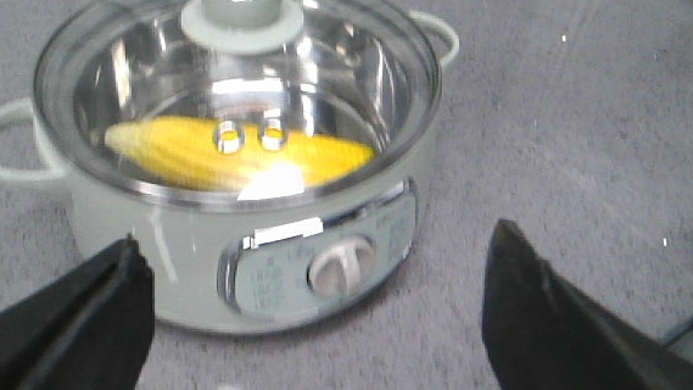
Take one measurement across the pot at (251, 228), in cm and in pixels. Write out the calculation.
Real span ≈ 25.6 cm
Opposite edges: (99, 1), (405, 256)
Span in the image = sqrt((405 - 99)^2 + (256 - 1)^2) = 398 px
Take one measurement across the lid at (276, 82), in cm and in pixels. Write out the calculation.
Real span ≈ 22.7 cm
Opposite edges: (34, 99), (437, 71)
Span in the image = sqrt((437 - 34)^2 + (99 - 71)^2) = 404 px
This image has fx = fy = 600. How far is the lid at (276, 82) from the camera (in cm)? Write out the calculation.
Distance from the camera = focal length * real span / span in the image = 600 * 22.7 / 404 = 33.7 cm
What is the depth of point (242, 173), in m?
0.36
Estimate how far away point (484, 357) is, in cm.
37.3
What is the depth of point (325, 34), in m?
0.43
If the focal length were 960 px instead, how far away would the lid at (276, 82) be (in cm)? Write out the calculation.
Distance from the camera = focal length * real span / span in the image = 960 * 22.7 / 404 = 53.9 cm
